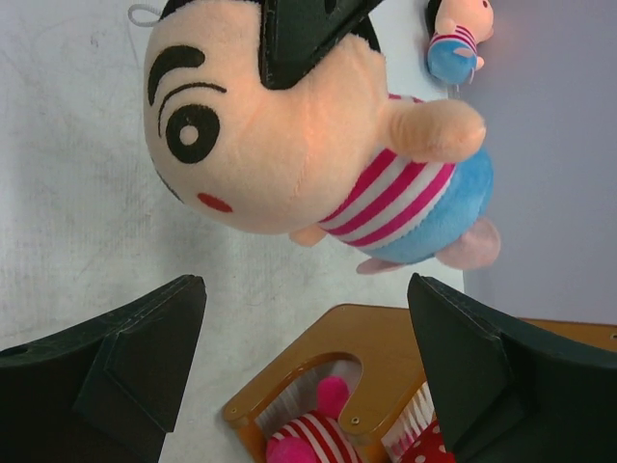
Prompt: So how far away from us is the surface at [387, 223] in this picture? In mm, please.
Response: 164 mm

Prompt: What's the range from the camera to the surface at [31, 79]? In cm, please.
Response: 31.0 cm

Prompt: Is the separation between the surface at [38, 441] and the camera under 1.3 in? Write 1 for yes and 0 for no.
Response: 0

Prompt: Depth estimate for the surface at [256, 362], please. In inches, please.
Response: 16.0 in

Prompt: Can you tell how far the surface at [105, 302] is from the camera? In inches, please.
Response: 12.9 in

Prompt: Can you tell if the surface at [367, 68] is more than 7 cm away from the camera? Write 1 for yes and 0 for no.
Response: 1

